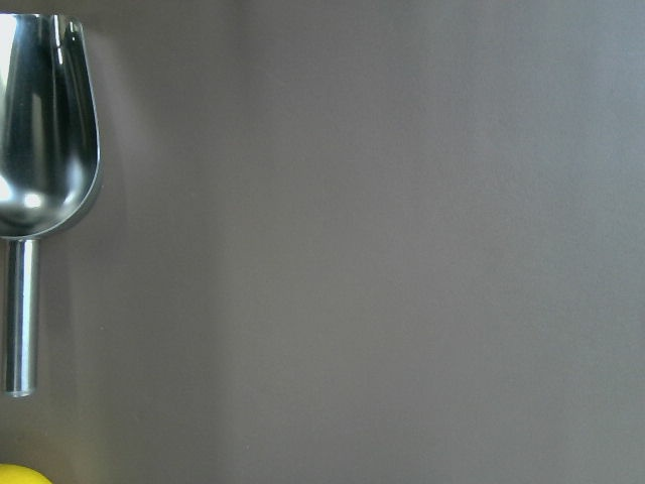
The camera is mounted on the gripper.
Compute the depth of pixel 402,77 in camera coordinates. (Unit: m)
0.315m

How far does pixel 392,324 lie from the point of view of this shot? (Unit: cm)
33.6cm

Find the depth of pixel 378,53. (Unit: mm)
312mm

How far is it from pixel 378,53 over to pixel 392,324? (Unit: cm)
18.7cm

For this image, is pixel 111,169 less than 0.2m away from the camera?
No

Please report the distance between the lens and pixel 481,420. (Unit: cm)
34.6cm

